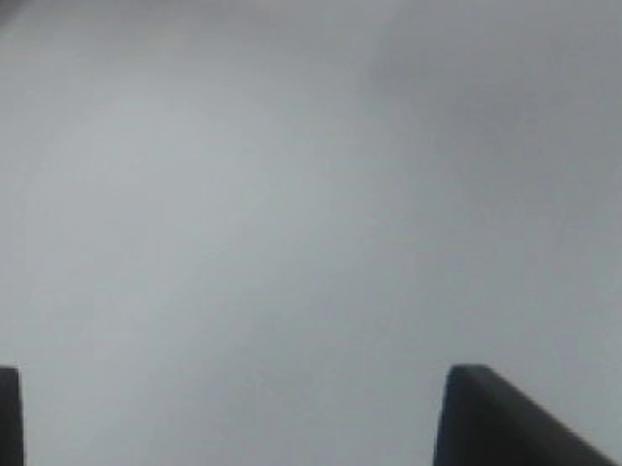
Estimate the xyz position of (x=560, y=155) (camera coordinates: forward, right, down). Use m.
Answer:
(0.431, 0.122, -0.038)

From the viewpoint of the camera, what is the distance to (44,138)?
0.460 meters

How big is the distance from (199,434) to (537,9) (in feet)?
0.979

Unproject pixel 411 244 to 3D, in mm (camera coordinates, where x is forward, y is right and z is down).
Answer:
(415, 48, 6)

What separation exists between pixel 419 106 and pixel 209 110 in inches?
4.55

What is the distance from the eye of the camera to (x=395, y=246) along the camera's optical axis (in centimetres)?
41.5

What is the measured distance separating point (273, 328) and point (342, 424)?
5.6 centimetres

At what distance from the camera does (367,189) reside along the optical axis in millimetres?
435

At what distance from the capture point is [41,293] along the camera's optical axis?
40.9 centimetres

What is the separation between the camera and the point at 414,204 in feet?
1.399

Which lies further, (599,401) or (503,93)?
(503,93)

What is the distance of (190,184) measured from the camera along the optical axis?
44.3 cm

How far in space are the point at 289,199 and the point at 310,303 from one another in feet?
0.204

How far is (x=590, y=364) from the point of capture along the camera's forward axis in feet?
1.234

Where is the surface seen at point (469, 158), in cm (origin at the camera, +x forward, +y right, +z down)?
(43.7, 8.0, -3.8)

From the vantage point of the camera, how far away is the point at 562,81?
1.493ft

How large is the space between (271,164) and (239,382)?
0.125 metres

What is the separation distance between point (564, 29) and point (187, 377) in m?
0.277

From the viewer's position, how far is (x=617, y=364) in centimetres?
37.5

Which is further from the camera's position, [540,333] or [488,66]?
[488,66]
